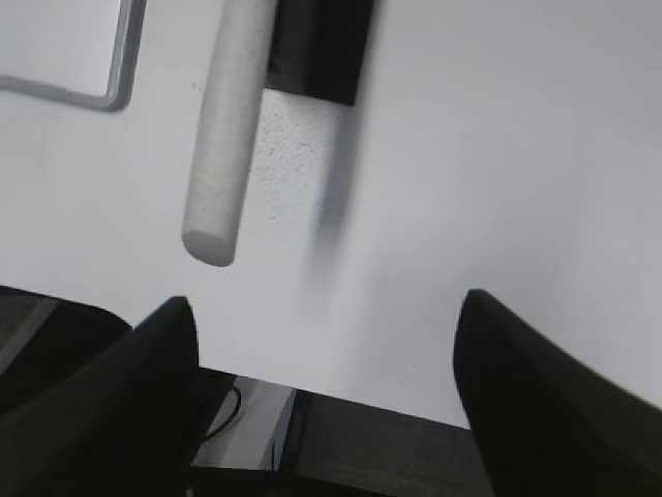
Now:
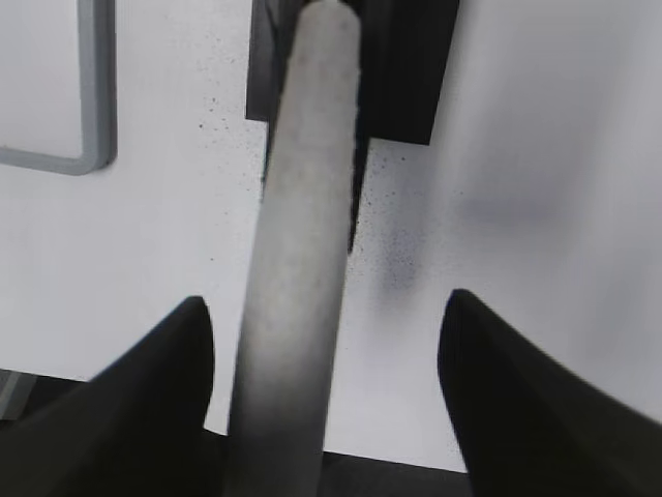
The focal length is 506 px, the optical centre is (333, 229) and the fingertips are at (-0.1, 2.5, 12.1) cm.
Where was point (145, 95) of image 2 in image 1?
[160, 55]
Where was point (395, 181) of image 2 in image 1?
[331, 135]
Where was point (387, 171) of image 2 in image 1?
[325, 126]
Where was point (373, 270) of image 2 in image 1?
[312, 206]
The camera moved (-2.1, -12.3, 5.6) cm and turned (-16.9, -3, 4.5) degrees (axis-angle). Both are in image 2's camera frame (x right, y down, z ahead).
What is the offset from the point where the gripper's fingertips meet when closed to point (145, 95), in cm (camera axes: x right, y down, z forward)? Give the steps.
In image 1: (160, 55)
Lens distortion: small
Corrected for the turn = (160, 55) rotated by (16.9, 3, -4.5) degrees = (143, -115)
Parallax in y = -115 - 95 = -210 px
Pixels from centre = -115 - 229 = -344 px
Depth = (focal length * move down - pixels from centre * move ahead) / parallax = (506 * (-12.3) - (-344) * 5.6) / (-210) = (-6223.8 - (-1926.4)) / (-210) = -4297.4 / (-210) = 20.5 cm
Right of the camera = (x - centre x) * depth / focal length = (145 - 333) * 20.5 / 506 = -7.6 cm
Down from the camera = (y - centre y) * depth / focal length = (95 - 229) * 20.5 / 506 = -5.4 cm
Offset = (right, down, depth) - fingertips = (-7.6, -5.4, 20.5) - (-0.1, 2.5, 12.1) = (-7.5, -7.9, 8.4) cm
Between the fingers? no
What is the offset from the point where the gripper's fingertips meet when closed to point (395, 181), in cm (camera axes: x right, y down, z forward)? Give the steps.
In image 1: (331, 135)
Lens distortion: small
Corrected for the turn = (331, 135) rotated by (16.9, 3, -4.5) degrees = (344, -34)
Parallax in y = -34 - 181 = -215 px
Pixels from centre = -34 - 229 = -263 px
Depth = (focal length * move down - pixels from centre * move ahead) / parallax = (506 * (-12.3) - (-263) * 5.6) / (-215) = (-6223.8 - (-1472.8)) / (-215) = -4751 / (-215) = 22.1 cm
Right of the camera = (x - centre x) * depth / focal length = (395 - 333) * 22.1 / 506 = 2.7 cm
Down from the camera = (y - centre y) * depth / focal length = (181 - 229) * 22.1 / 506 = -2.1 cm
Offset = (right, down, depth) - fingertips = (2.7, -2.1, 22.1) - (-0.1, 2.5, 12.1) = (2.8, -4.6, 10.0) cm
Between the fingers? no
